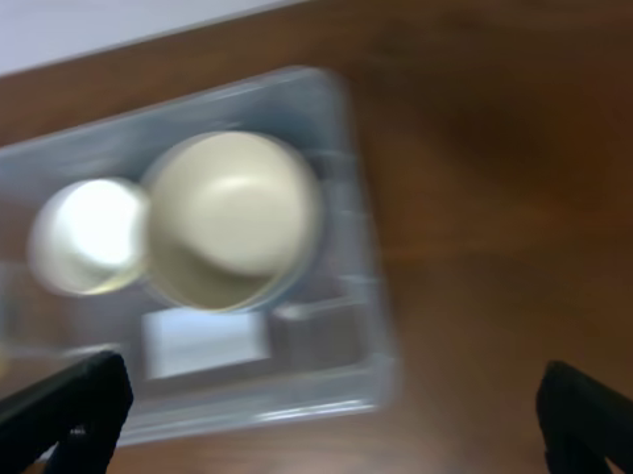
The bin near x=358, y=356 lies at roughly 0.429 m from the camera.
Measured point to point, the bin near x=358, y=356 and pixel x=495, y=286 are 0.153 m apart.
Pixel x=307, y=412 and pixel x=565, y=395 are 0.378 m apart.
Of pixel x=578, y=419 and pixel x=495, y=286, the one farther from the camera is pixel x=495, y=286.
Of pixel x=565, y=395 and pixel x=451, y=450, the camera is closer to pixel x=565, y=395.
